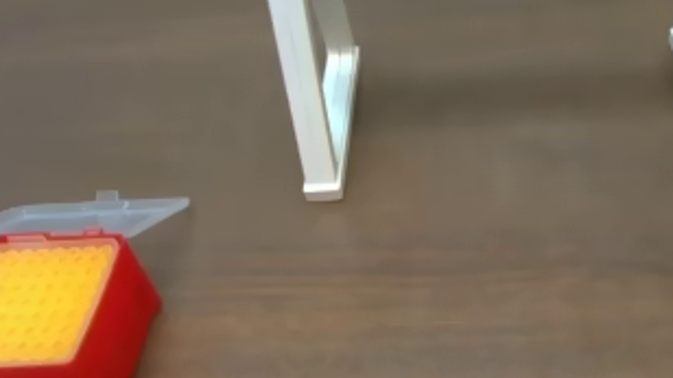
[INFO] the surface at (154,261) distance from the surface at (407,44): 0.277 m
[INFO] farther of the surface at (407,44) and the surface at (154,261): the surface at (407,44)
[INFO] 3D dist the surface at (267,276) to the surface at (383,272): 0.073 m
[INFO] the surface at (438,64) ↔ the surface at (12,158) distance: 0.336 m
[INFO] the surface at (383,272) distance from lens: 0.443 m
